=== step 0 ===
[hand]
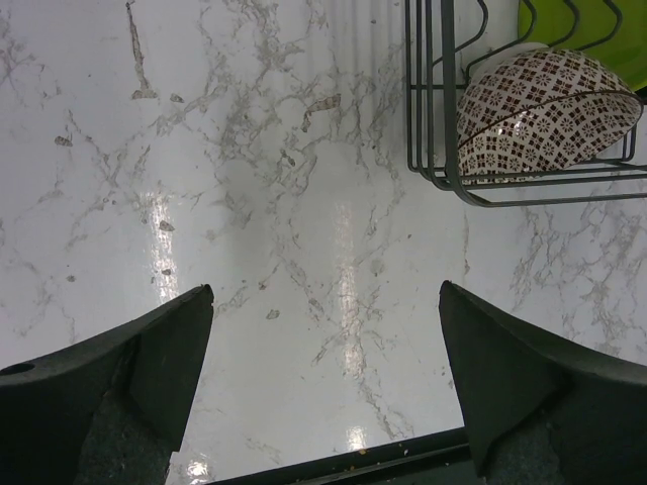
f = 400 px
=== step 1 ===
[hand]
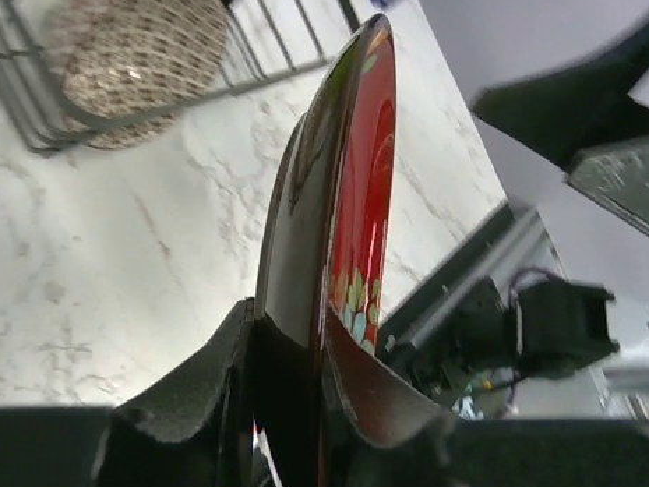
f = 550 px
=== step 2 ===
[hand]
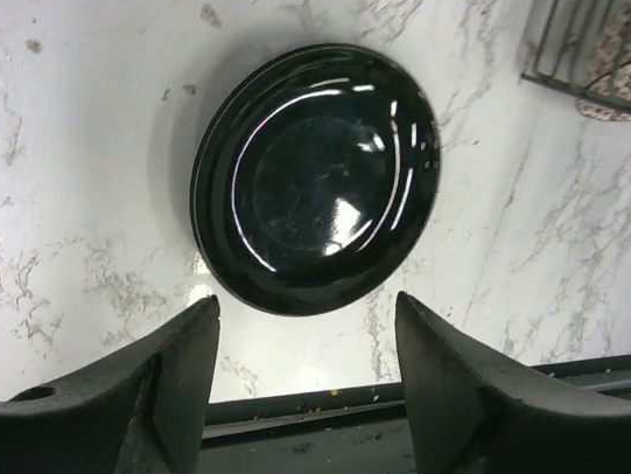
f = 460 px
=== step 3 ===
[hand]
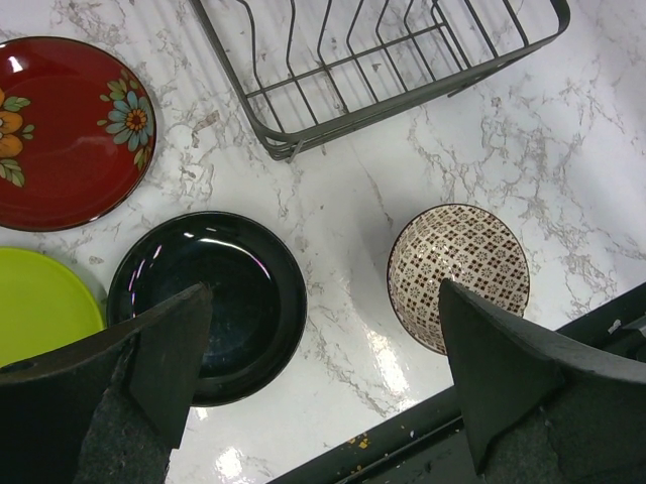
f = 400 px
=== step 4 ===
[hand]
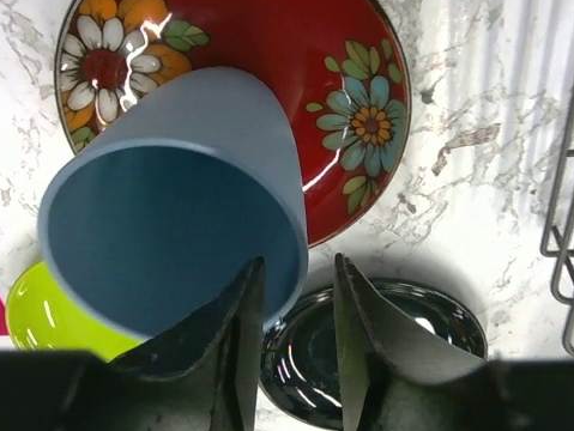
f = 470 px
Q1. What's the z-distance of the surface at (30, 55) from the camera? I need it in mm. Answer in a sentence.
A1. Along the camera's viewing axis, the surface at (30, 55) is 220mm out.

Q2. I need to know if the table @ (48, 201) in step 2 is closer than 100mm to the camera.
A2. No

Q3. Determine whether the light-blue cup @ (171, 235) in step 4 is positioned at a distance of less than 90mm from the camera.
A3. No

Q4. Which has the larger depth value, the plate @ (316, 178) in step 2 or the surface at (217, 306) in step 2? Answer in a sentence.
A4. Of the plate @ (316, 178) in step 2 and the surface at (217, 306) in step 2, the more remote from the camera is the plate @ (316, 178) in step 2.

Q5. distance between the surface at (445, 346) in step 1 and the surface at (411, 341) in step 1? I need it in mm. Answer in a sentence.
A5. Measured in 3D, the distance from the surface at (445, 346) in step 1 to the surface at (411, 341) in step 1 is 46mm.

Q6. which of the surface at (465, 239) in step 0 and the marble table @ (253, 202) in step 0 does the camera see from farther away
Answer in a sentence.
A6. Checking the surface at (465, 239) in step 0 against the marble table @ (253, 202) in step 0, the farther from the camera turns out to be the surface at (465, 239) in step 0.

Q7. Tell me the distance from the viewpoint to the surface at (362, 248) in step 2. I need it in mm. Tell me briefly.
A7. The surface at (362, 248) in step 2 sits 278mm from the camera.

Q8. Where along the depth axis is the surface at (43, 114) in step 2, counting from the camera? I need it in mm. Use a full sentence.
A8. The camera's distance to the surface at (43, 114) in step 2 comes out to 193mm.

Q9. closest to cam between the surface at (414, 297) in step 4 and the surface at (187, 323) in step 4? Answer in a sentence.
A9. Of the surface at (414, 297) in step 4 and the surface at (187, 323) in step 4, the lower depth value goes to the surface at (187, 323) in step 4.

